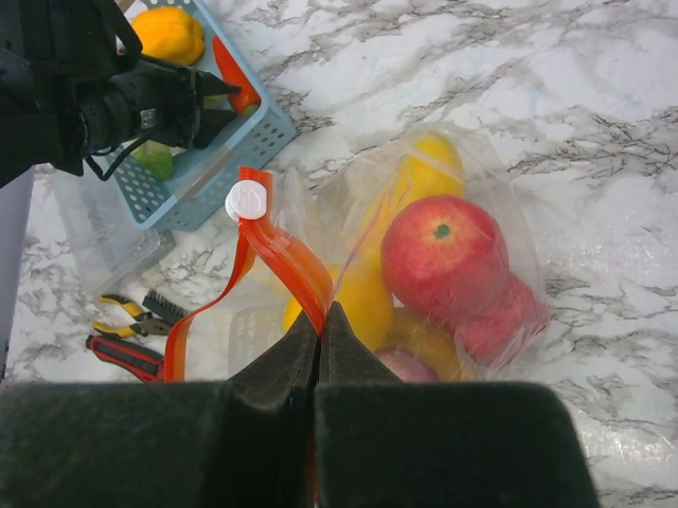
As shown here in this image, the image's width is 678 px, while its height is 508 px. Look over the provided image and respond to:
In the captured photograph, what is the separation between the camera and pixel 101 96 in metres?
0.32

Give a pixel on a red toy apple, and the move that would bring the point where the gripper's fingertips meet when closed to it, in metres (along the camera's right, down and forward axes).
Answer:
[443,256], offset (0.065, -0.019, 0.093)

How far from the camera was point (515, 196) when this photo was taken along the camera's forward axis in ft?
1.28

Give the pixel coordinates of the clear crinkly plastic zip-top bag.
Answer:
(328, 196)

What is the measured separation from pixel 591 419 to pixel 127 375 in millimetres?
540

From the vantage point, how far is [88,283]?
0.55 meters

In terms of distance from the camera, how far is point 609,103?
1.212 ft

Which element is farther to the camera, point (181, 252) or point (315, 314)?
point (181, 252)

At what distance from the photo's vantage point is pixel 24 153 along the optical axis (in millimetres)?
286

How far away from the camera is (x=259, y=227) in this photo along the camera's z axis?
14.6 cm

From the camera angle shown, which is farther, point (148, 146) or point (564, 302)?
point (148, 146)

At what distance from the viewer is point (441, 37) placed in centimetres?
43.8

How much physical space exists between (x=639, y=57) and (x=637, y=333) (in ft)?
0.80

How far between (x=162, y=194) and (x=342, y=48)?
11.35 inches

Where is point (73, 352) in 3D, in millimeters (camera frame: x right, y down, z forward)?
(-392, 141, 601)

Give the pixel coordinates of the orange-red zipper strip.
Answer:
(278, 249)

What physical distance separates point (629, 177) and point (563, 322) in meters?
0.14

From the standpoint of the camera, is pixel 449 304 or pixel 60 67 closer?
pixel 449 304

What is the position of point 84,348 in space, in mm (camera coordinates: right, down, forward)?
(-371, 133, 593)

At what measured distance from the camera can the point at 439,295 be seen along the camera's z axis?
246 millimetres
